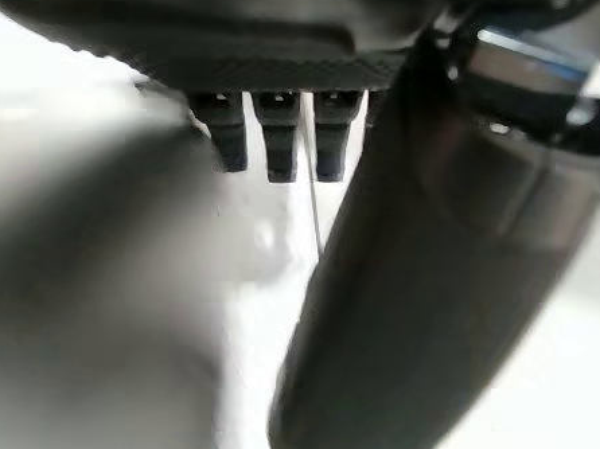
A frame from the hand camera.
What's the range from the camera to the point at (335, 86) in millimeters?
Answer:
~78 millimeters
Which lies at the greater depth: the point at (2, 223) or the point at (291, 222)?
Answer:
the point at (291, 222)
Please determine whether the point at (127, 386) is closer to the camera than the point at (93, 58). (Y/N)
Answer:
Y
